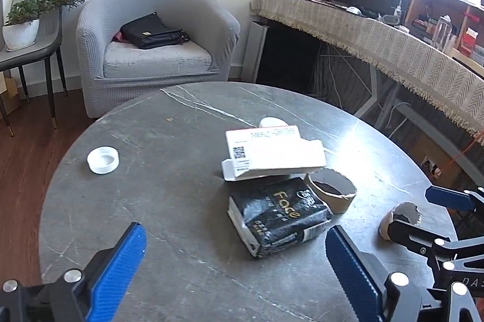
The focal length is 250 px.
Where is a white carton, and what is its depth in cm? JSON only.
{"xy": [272, 154], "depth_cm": 19.3}
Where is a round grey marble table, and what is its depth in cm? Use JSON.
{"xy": [176, 294], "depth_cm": 14.3}
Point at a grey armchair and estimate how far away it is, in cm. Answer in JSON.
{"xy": [157, 62], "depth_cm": 92.6}
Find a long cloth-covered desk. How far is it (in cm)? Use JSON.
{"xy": [396, 54], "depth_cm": 69.6}
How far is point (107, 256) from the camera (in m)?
0.082
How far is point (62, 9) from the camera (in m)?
0.939
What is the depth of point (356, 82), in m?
1.375
